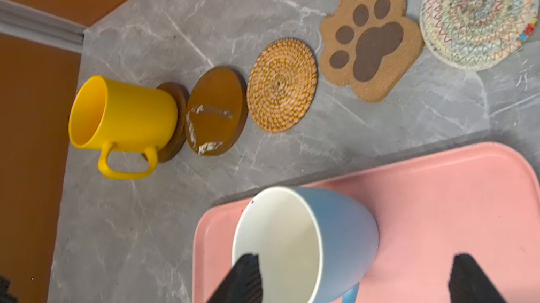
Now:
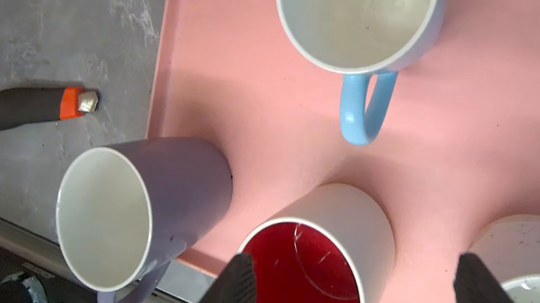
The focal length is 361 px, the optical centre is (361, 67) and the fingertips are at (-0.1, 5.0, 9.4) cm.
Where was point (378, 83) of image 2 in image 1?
out of view
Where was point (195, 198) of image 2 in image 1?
out of view
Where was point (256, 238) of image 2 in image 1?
out of view
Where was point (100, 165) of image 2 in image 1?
out of view
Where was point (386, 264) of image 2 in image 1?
out of view
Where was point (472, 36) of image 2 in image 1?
[407, 233]
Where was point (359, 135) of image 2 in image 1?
out of view
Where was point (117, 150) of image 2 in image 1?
out of view
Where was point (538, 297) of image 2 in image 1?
out of view
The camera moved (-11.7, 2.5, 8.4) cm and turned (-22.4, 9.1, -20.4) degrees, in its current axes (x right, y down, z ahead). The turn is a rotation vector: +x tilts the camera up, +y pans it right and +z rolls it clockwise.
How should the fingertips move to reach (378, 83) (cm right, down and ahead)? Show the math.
Same point in image 1: out of view, so can't triangulate
Depth by eye ≈ 21.7 cm
Right of the camera = (x − centre x) × depth / focal length = (378 − 361) × 21.7 / 361 = 1.0 cm
Down from the camera = (y − centre y) × depth / focal length = (83 − 67) × 21.7 / 361 = 1.0 cm
From the fingertips = (right, down, depth) − fingertips = (1.0, 1.0, 21.7) − (-0.1, 5.0, 9.4) = (1.1, -4.0, 12.3) cm
Between the fingers? no
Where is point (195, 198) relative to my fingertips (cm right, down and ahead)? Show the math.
Same point in image 1: out of view, so can't triangulate
Depth by eye ≈ 26.2 cm
Right of the camera ≈ -12.0 cm
Down from the camera ≈ 9.0 cm
From the fingertips = (right, down, depth) − fingertips = (-12.0, 9.0, 26.2) − (-0.1, 5.0, 9.4) = (-11.9, 4.0, 16.8) cm
Between the fingers? no
